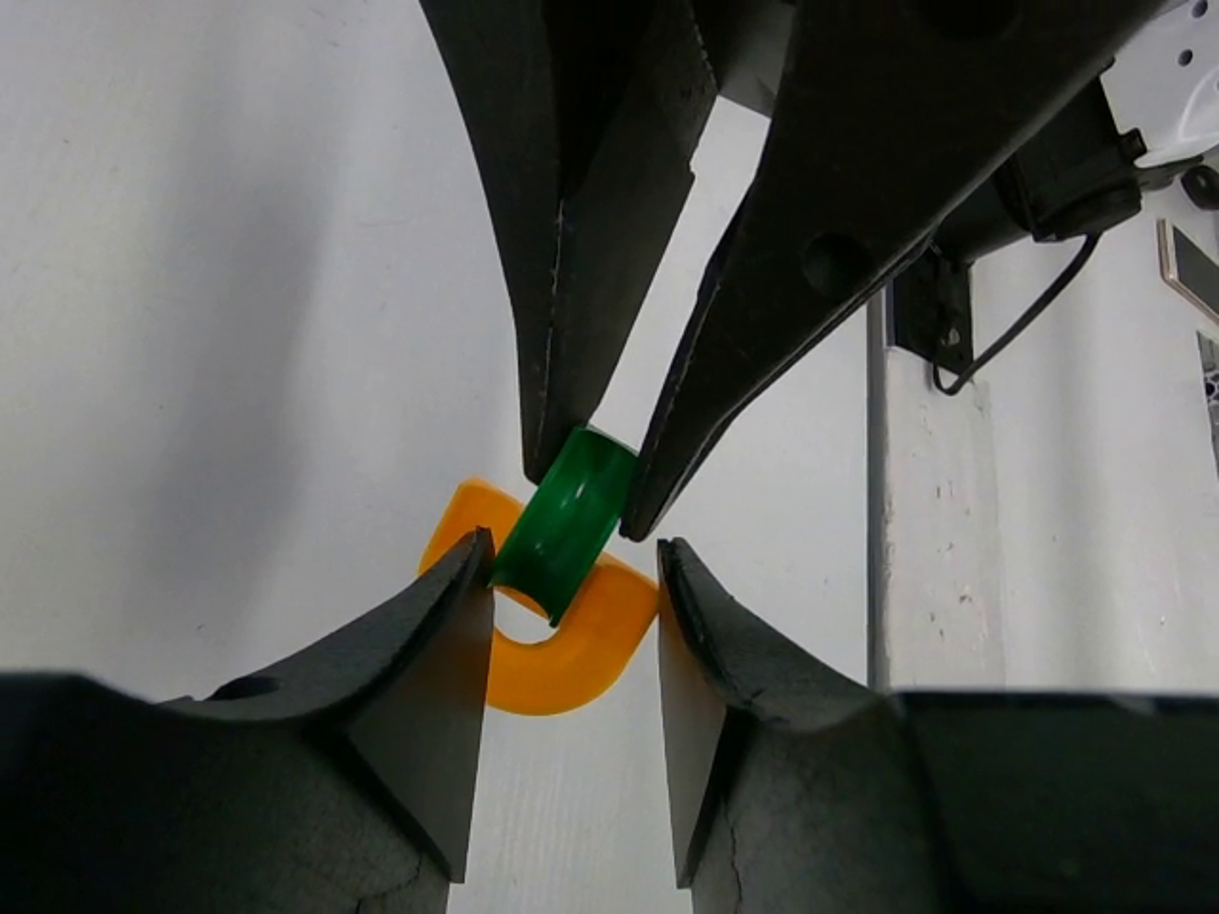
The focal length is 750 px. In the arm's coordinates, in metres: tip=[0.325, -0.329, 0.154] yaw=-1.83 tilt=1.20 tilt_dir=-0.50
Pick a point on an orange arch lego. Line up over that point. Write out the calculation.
Orange arch lego: pixel (562, 678)
Where the gripper would land: (577, 550)
Gap right in the image ≈ -0.001 m
Gap up in the image ≈ -0.025 m
Image right, in the arm's axes = (cos(yaw), sin(yaw)) = (cos(-1.83), sin(-1.83)) = (-0.256, -0.967)
Image up, in the arm's axes = (-sin(yaw), cos(yaw)) = (0.967, -0.256)
Move = gap right * image right + gap up * image up = -0.001 * (-0.256, -0.967) + (-0.025) * (0.967, -0.256) = (-0.024, 0.007) m
New position = tip + move = (0.325, -0.329) + (-0.024, 0.007) = (0.301, -0.322) m
Length of the move = sqrt((-0.024)^2 + 0.007^2) = 0.025 m
Lined up before the move (within 0.02 m)? 0.025 >= 0.02, so no
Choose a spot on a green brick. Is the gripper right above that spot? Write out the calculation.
Green brick: pixel (562, 532)
Where the gripper would land: (577, 550)
Gap right in the image ≈ -0.012 m
Gap up in the image ≈ 0.000 m
Image right, in the arm's axes = (cos(yaw), sin(yaw)) = (cos(-1.83), sin(-1.83)) = (-0.256, -0.967)
Image up, in the arm's axes = (-sin(yaw), cos(yaw)) = (0.967, -0.256)
Move = gap right * image right + gap up * image up = -0.012 * (-0.256, -0.967) + 0.000 * (0.967, -0.256) = (0.003, 0.012) m
New position = tip + move = (0.325, -0.329) + (0.003, 0.012) = (0.328, -0.317) m
Length of the move = sqrt(0.003^2 + 0.012^2) = 0.012 m
Lined up (within 0.02 m)? 0.012 < 0.02, so yes
